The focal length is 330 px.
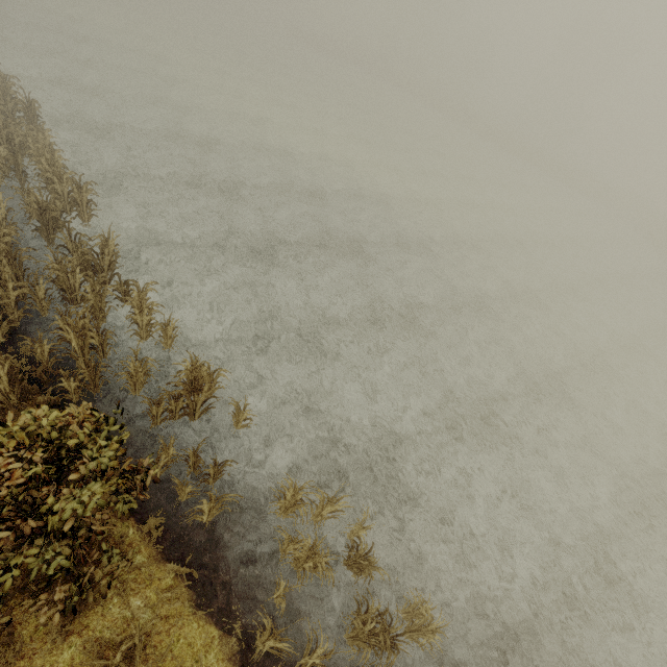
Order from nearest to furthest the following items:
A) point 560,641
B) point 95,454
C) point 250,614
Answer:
1. point 95,454
2. point 250,614
3. point 560,641

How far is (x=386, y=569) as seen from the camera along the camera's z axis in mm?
7926

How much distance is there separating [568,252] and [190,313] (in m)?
30.1

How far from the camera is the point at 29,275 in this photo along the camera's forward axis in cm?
915

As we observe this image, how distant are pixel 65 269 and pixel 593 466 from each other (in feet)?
60.6

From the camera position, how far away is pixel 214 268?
1288cm

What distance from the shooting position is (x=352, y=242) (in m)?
17.5

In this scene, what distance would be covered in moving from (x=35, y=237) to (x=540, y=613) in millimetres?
18432

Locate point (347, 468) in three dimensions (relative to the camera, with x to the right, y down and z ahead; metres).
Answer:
(0.39, 3.76, 9.28)

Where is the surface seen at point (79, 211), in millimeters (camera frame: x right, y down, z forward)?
(-8983, -4335, 11805)

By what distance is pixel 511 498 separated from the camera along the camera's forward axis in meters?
10.3

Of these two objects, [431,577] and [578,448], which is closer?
[431,577]

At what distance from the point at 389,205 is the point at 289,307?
526 inches

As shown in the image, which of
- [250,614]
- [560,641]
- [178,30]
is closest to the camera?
[250,614]

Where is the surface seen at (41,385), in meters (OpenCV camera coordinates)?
(-7.06, 1.25, 8.05)

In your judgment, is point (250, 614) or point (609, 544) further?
point (609, 544)

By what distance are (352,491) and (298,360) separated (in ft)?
14.4

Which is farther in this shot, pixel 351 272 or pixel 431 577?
pixel 351 272

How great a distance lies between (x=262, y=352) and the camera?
432 inches

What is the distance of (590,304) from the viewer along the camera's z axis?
22203 millimetres

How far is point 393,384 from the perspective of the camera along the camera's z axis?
1190cm
